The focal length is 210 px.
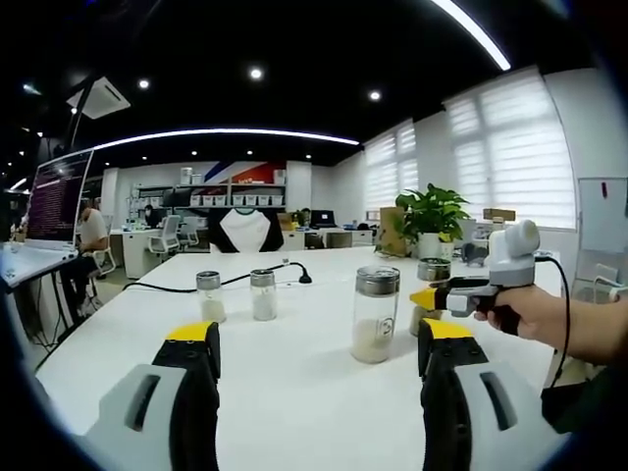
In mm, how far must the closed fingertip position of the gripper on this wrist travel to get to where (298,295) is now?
363

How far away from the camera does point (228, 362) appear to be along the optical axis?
0.207 metres

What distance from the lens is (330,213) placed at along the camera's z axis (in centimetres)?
358.3

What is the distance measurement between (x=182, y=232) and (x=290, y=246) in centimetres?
238.6

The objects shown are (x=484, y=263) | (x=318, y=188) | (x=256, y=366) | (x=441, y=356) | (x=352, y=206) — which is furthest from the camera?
(x=318, y=188)

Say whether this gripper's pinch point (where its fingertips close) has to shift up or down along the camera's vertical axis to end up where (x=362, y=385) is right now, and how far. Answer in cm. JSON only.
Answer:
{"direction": "down", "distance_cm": 11.8}

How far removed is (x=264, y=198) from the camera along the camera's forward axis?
4.941m

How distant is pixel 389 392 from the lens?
0.530 feet

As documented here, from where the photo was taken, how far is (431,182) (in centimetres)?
258.5

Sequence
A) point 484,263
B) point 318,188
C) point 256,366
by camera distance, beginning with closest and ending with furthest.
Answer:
point 256,366, point 484,263, point 318,188

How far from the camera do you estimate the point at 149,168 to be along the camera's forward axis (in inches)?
156.19

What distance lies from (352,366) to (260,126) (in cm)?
434.3

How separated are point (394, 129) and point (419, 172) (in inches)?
43.78

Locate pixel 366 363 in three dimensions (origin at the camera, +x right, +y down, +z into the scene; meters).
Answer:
(0.058, 0.166, 0.220)

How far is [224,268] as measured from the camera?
695 millimetres

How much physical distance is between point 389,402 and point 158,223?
475.3 cm

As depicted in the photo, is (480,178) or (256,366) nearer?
(256,366)

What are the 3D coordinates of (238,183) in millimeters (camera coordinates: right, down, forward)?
(-2034, -1234, 4730)

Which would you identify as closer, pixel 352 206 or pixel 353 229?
pixel 353 229

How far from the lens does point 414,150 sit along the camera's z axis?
2893 mm

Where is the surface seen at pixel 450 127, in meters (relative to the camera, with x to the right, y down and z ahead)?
(1.747, -1.424, 2.107)

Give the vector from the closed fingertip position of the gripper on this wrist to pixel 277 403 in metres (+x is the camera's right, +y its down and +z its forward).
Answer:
(-0.041, 0.120, 0.025)

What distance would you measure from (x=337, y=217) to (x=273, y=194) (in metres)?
1.840

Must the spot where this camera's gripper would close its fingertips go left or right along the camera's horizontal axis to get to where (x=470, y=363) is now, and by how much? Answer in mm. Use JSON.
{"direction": "right", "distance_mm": 62}

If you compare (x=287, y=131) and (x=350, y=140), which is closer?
(x=287, y=131)

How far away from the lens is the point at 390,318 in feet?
0.712

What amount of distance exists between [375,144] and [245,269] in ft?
13.177
